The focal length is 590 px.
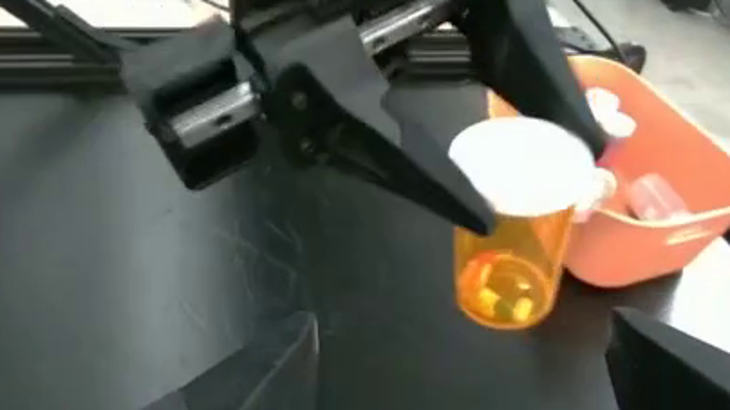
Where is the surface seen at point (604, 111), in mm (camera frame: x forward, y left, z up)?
(471, -197, 77)

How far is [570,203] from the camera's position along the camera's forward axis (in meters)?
0.17

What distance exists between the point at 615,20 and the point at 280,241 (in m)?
2.86

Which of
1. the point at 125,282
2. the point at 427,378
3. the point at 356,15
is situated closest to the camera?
the point at 356,15

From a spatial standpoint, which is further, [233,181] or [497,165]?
[233,181]

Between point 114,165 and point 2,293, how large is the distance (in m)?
0.13

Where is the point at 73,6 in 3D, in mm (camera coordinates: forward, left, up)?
(624, 289, 197)

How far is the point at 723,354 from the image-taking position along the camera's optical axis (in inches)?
3.08

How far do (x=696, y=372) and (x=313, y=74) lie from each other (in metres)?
0.13

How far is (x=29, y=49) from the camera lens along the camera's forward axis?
538 mm

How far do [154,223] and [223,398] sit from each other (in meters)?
0.37

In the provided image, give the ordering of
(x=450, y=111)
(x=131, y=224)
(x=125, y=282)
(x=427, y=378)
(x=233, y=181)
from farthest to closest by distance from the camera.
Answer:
(x=450, y=111) → (x=233, y=181) → (x=131, y=224) → (x=125, y=282) → (x=427, y=378)

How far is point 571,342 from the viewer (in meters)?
0.37

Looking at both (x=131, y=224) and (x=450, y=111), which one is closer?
(x=131, y=224)

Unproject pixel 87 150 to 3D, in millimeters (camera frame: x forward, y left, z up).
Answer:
(468, 209, 40)

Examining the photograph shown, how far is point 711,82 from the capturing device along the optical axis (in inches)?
95.97

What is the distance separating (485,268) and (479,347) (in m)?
0.18

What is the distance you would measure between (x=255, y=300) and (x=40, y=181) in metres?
0.19

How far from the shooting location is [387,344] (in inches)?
14.10

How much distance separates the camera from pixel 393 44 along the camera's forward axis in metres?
0.21

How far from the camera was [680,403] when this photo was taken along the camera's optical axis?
77mm

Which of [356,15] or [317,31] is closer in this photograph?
[317,31]

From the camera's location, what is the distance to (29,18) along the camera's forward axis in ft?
1.62
